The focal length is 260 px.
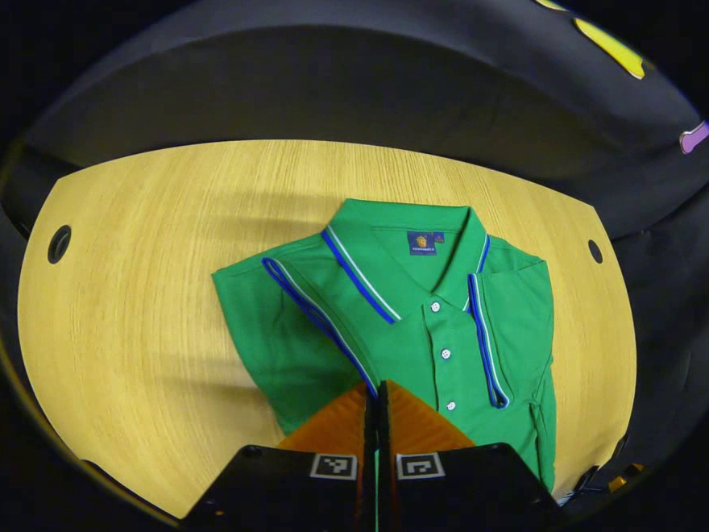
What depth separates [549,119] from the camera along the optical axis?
0.202 meters

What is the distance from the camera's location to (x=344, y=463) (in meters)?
0.058

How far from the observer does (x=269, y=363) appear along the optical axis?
0.534 ft

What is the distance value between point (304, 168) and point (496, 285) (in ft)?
0.783

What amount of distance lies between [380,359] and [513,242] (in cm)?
22.4

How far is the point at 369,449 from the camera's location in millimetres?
73

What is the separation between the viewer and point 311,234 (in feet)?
0.721

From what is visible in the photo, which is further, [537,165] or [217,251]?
[537,165]

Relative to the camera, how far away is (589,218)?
1.201 ft

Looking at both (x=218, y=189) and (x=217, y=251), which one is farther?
(x=218, y=189)

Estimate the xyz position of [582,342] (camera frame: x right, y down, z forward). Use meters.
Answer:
(0.299, 0.111, 0.225)

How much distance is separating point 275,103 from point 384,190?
162mm

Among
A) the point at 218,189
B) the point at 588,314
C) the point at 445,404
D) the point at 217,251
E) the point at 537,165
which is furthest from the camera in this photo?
the point at 537,165

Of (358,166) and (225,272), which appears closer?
(225,272)

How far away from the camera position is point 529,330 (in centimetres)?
20.9

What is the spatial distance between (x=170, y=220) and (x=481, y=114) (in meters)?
0.350

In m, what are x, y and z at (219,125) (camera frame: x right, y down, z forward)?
(-0.157, -0.181, 0.221)

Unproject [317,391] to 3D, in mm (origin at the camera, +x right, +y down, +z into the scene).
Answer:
(-28, 99, 160)

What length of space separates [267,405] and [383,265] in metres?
0.155

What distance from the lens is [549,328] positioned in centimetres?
21.4

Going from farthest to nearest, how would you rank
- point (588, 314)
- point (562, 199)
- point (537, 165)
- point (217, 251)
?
point (562, 199) > point (537, 165) > point (588, 314) > point (217, 251)

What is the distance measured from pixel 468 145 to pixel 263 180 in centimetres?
25.7

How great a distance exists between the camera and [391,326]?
192mm
